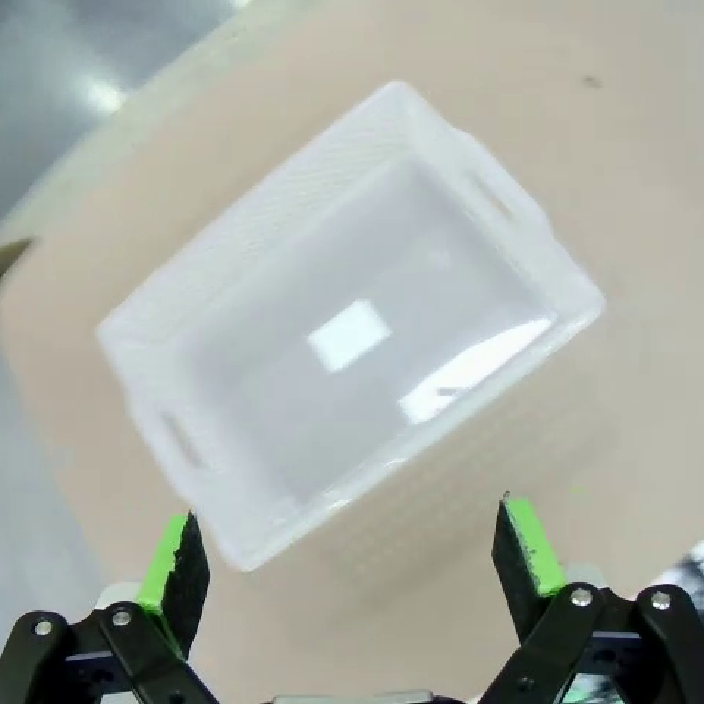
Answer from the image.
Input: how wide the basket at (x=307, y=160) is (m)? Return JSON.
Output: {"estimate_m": 0.214}
